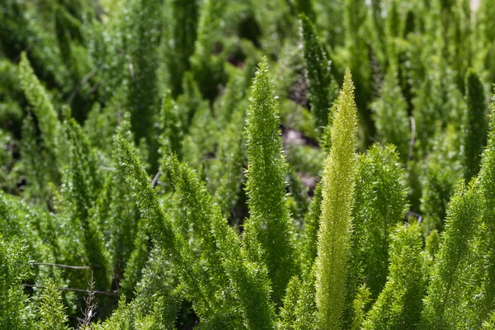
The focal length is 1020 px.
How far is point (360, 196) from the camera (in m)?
1.237
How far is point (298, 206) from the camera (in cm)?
155.4
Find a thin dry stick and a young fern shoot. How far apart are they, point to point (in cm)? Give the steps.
Thin dry stick: at (73, 289), depth: about 129.7 cm
Young fern shoot: at (267, 185), depth: about 127.3 cm
Offset across the image: about 28.2 cm
Depth offset = 129.7 - 127.3 = 2.4 cm
Straight-line distance = sqrt(offset across the image^2 + depth offset^2) = sqrt(28.2^2 + 2.4^2) = 28.3 cm
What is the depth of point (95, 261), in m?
1.433
